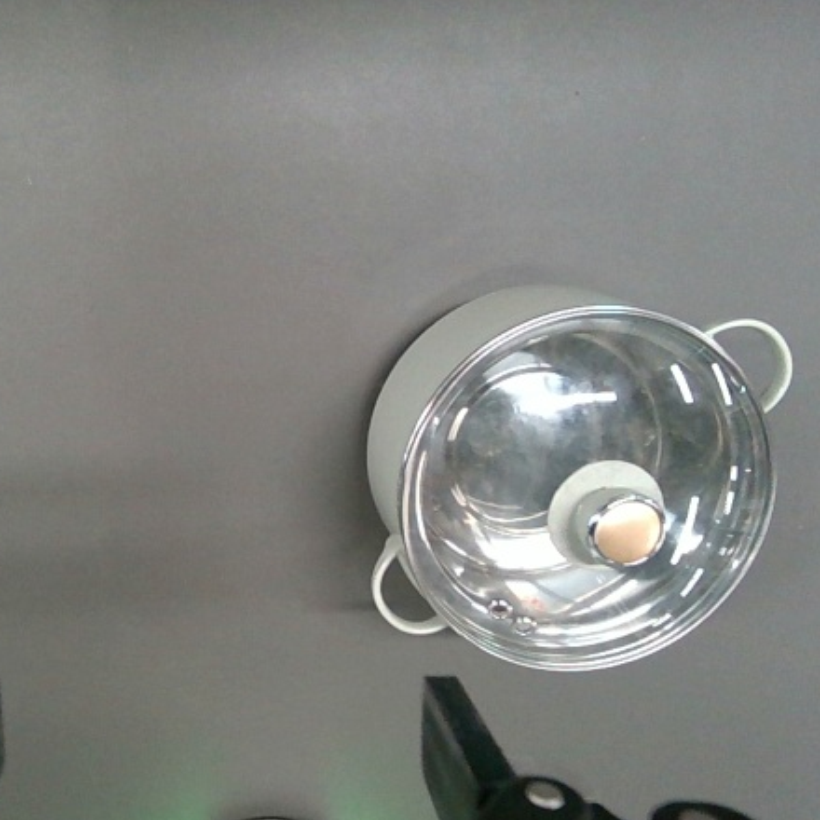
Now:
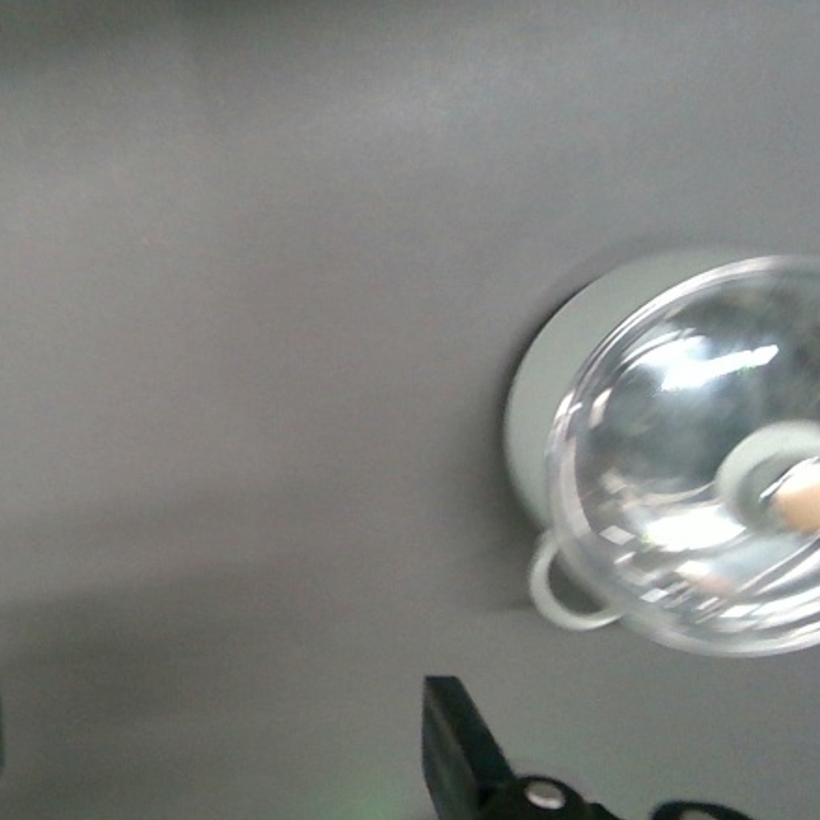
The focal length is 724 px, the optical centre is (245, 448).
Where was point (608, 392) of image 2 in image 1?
[465, 411]
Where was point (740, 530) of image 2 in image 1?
[563, 556]
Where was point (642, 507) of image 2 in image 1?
[479, 525]
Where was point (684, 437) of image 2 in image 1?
[527, 462]
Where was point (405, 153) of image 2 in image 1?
[309, 142]
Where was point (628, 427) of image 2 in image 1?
[479, 447]
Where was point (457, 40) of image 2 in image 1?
[376, 38]
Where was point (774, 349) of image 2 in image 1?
[616, 389]
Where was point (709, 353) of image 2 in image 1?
[558, 385]
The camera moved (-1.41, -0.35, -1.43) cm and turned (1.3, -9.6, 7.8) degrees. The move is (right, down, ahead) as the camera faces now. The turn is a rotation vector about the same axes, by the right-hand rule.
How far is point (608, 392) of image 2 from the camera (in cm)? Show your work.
Same point in image 1: (465, 411)
Lens distortion: small
Corrected for the turn = (465, 411) rotated by (-1.3, 9.6, -7.8) degrees = (599, 385)
Parallax in x = 599 - 608 = -9 px, too small to triangulate
Depth ≈ 52.5 cm
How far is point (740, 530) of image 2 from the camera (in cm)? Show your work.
Same point in image 1: (563, 556)
Lens distortion: small
Corrected for the turn = (563, 556) rotated by (-1.3, 9.6, -7.8) degrees = (737, 527)
Parallax in x = 737 - 740 = -3 px, too small to triangulate
Depth ≈ 40.7 cm
